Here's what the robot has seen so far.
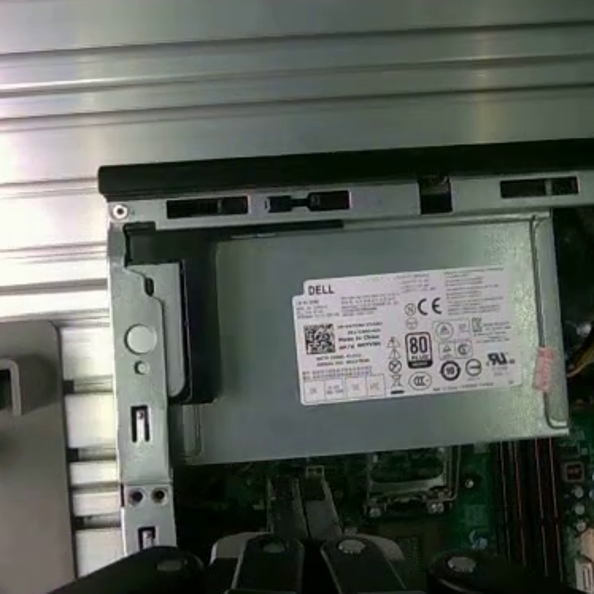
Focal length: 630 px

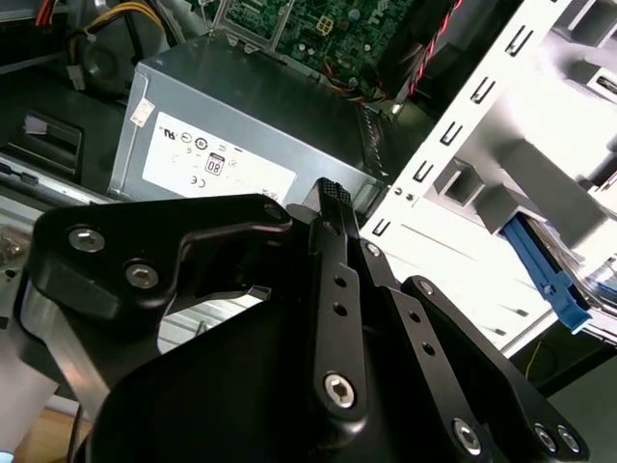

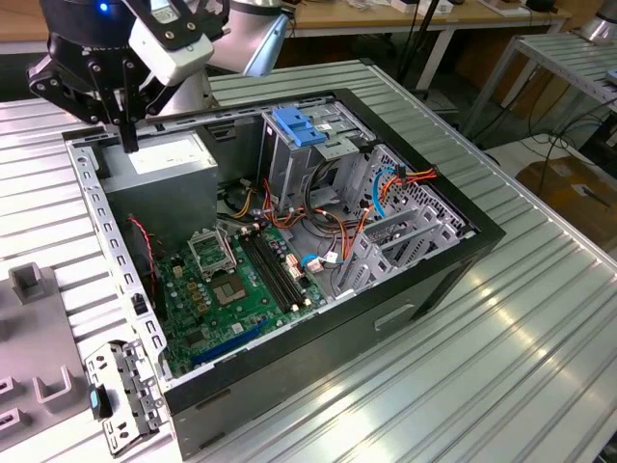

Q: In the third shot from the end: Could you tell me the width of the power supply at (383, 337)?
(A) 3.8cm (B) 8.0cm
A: B
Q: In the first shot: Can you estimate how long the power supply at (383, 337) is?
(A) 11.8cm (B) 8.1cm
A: A
